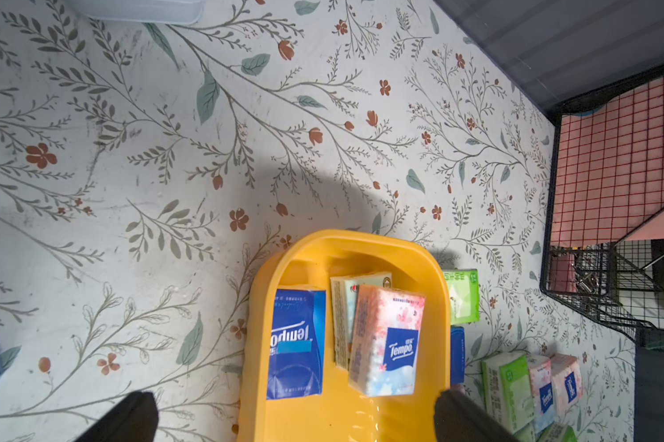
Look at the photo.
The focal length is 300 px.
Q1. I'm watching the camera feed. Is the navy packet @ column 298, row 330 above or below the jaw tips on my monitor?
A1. above

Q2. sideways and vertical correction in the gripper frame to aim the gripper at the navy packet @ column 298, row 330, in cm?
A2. 0.6 cm to the right, 6.1 cm down

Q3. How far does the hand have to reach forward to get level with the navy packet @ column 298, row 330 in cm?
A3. 9.7 cm

